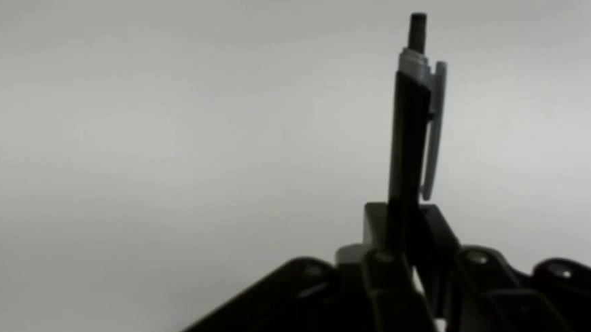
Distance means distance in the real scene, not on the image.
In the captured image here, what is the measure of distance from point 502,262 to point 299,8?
34.4 cm

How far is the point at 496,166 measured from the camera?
397mm

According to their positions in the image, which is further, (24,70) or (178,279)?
(24,70)

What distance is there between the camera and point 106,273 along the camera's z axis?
0.437 m

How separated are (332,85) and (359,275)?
30.7cm

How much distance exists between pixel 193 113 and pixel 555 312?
37.3 centimetres

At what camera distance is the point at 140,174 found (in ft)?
1.436

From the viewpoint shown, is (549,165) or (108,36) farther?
(108,36)

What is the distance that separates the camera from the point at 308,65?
422mm

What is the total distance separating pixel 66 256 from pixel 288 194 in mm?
204

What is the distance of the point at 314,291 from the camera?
0.368 ft

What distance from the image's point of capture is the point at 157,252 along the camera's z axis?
17.00 inches

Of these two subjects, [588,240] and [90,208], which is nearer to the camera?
[588,240]

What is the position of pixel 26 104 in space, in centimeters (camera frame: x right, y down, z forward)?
(-23.9, -5.5, 45.6)

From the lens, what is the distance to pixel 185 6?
0.440 m

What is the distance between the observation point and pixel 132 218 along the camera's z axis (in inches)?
17.20

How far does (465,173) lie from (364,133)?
0.290 feet

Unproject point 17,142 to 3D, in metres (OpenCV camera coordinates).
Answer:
(-0.247, -0.021, 0.456)

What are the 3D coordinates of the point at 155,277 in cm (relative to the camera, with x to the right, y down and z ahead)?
(-12.0, 9.6, 43.1)

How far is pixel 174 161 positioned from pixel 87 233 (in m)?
0.101

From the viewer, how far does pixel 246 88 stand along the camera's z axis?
42.9cm
